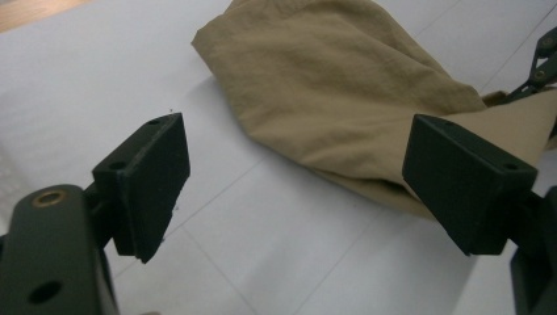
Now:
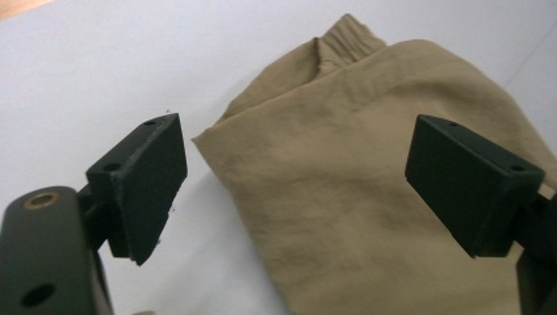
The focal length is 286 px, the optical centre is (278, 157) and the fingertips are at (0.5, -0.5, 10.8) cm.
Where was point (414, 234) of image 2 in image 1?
[329, 93]
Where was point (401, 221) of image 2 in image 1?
[317, 82]
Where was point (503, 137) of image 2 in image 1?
[383, 34]
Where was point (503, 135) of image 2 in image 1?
[383, 33]
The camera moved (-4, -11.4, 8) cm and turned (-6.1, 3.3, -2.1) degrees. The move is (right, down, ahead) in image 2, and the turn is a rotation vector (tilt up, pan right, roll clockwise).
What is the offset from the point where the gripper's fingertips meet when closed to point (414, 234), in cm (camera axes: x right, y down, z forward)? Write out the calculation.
In image 1: (329, 93)
Lens distortion: small
Without the rotation = (329, 93) rotated by (6.1, -3.3, 2.1) degrees = (316, 63)
Parallax in y = 63 − 234 = -171 px
Pixels from centre = 63 − 157 = -94 px
Depth = (focal length × move down − pixels from centre × move ahead) ÷ parallax = (286 × (-11.4) − (-94) × 8) ÷ (-171) = (-3260.4 − (-752)) ÷ (-171) = -2508.4 ÷ (-171) = 14.7 cm
Right of the camera = (x − centre x) × depth ÷ focal length = (414 − 278) × 14.7 ÷ 286 = 7.0 cm
Down from the camera = (y − centre y) × depth ÷ focal length = (234 − 157) × 14.7 ÷ 286 = 4.0 cm
From the fingertips = (right, down, depth) − fingertips = (7.0, 4.0, 14.7) − (0.5, -0.5, 10.8) = (6.5, 4.5, 3.9) cm
Would closing now pinch that exact spot? no
